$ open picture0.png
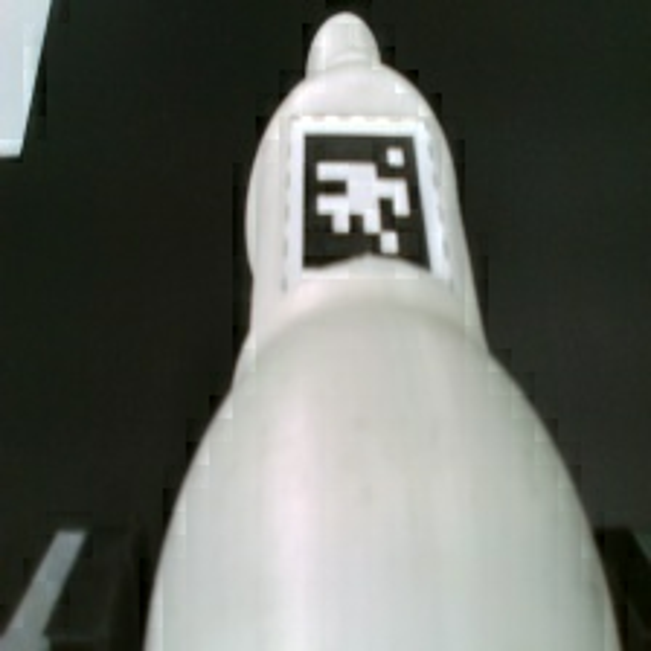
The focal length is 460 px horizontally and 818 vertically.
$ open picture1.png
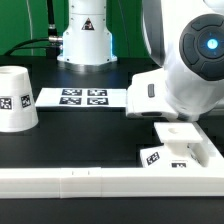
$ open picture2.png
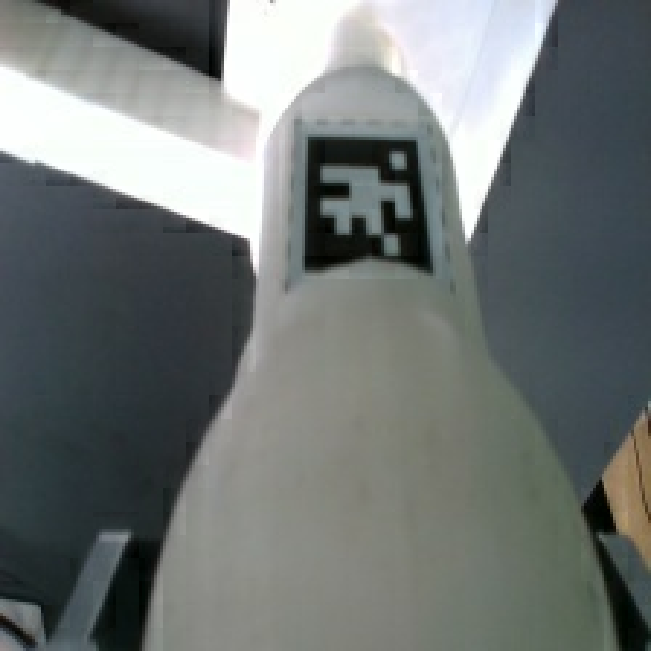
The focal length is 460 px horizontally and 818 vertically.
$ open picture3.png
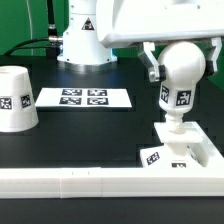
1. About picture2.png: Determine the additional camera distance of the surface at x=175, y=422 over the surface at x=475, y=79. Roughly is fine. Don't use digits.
five inches
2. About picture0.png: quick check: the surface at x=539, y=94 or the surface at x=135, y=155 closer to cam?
the surface at x=135, y=155
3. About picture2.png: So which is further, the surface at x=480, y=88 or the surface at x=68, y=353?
the surface at x=68, y=353
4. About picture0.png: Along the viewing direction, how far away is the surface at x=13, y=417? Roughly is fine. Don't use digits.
four inches
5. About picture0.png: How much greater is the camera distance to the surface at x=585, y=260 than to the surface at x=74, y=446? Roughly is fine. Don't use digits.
one inch
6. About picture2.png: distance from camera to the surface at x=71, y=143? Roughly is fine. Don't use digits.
seven inches
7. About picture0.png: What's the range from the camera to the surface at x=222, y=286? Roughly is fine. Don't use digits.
five inches
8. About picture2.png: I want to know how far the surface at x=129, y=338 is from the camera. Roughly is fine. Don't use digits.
ten inches
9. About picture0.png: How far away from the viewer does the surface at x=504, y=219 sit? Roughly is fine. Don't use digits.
five inches
